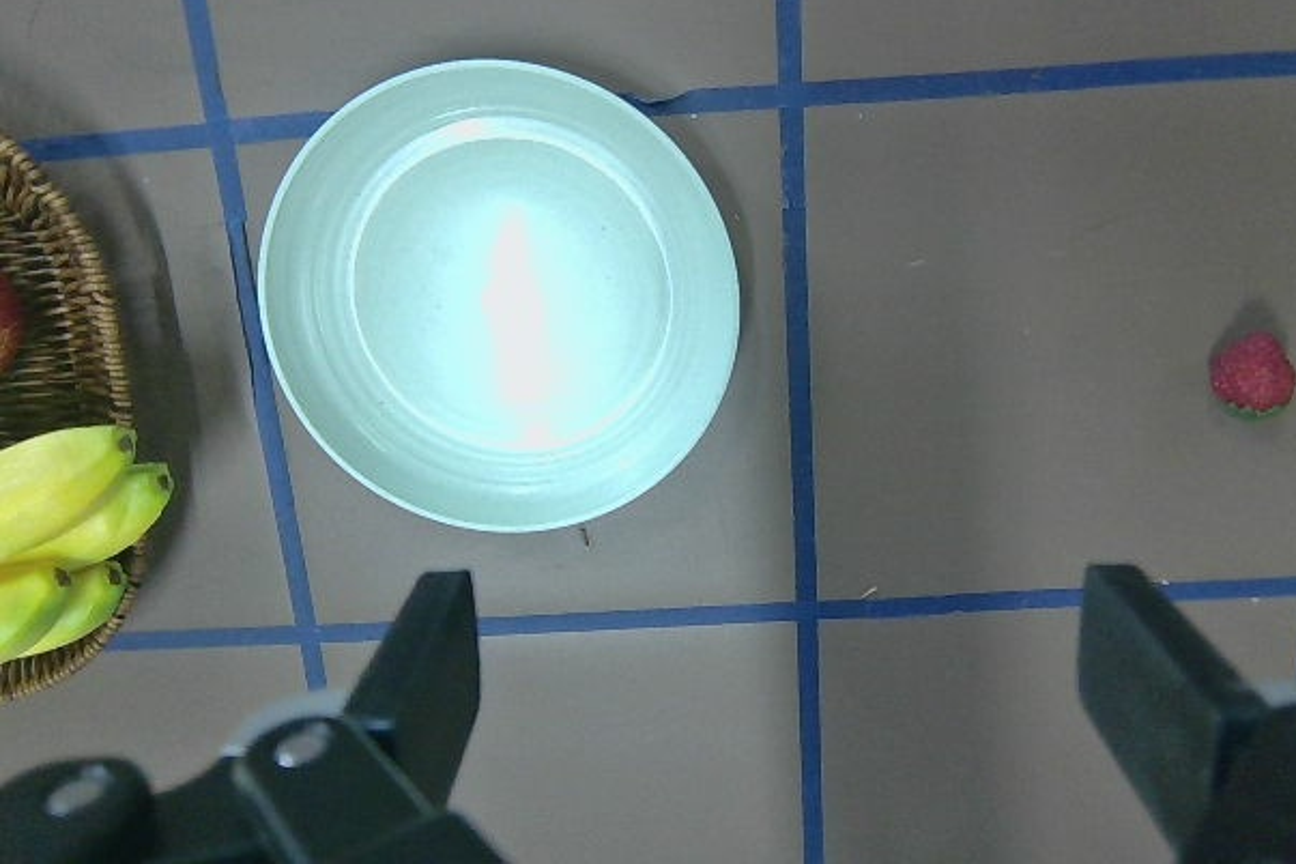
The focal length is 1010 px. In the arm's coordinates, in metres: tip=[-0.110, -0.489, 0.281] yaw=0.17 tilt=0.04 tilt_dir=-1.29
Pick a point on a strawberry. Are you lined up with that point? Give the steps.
Strawberry: pixel (1254, 370)
Going straight down, the gripper lands at: (743, 280)
Offset right in the picture ≈ 0.210 m
Offset up in the picture ≈ -0.038 m
Picture right, in the arm's axes = (cos(yaw), sin(yaw)) = (cos(0.17), sin(0.17)) = (0.986, 0.169)
Picture up, in the arm's axes = (-sin(yaw), cos(yaw)) = (-0.169, 0.986)
Move = offset right × picture right + offset up × picture up = 0.210 × (0.986, 0.169) + (-0.038) × (-0.169, 0.986) = (0.213, -0.002) m
Goal = tip + move = (-0.110, -0.489) + (0.213, -0.002) = (0.103, -0.491) m
Distance to move = √(0.213² + (-0.002)²) = 0.213 m
Lined up (within 0.02 m)? 0.213 ≥ 0.02, so no
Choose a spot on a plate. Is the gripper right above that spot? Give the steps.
Plate: pixel (499, 293)
Going straight down, the gripper lands at: (743, 280)
Offset right in the picture ≈ -0.104 m
Offset up in the picture ≈ -0.003 m
Picture right, in the arm's axes = (cos(yaw), sin(yaw)) = (cos(0.17), sin(0.17)) = (0.986, 0.169)
Picture up, in the arm's axes = (-sin(yaw), cos(yaw)) = (-0.169, 0.986)
Move = offset right × picture right + offset up × picture up = -0.104 × (0.986, 0.169) + (-0.003) × (-0.169, 0.986) = (-0.102, -0.021) m
Goal = tip + move = (-0.110, -0.489) + (-0.102, -0.021) = (-0.212, -0.510) m
Distance to move = √((-0.102)² + (-0.021)²) = 0.104 m
Lined up (within 0.02 m)? 0.104 ≥ 0.02, so no
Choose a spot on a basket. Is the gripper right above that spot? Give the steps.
Basket: pixel (69, 381)
Going straight down, the gripper lands at: (743, 280)
Offset right in the picture ≈ -0.294 m
Offset up in the picture ≈ -0.039 m
Picture right, in the arm's axes = (cos(yaw), sin(yaw)) = (cos(0.17), sin(0.17)) = (0.986, 0.169)
Picture up, in the arm's axes = (-sin(yaw), cos(yaw)) = (-0.169, 0.986)
Move = offset right × picture right + offset up × picture up = -0.294 × (0.986, 0.169) + (-0.039) × (-0.169, 0.986) = (-0.283, -0.088) m
Goal = tip + move = (-0.110, -0.489) + (-0.283, -0.088) = (-0.393, -0.577) m
Distance to move = √((-0.283)² + (-0.088)²) = 0.296 m
Lined up (within 0.02 m)? 0.296 ≥ 0.02, so no
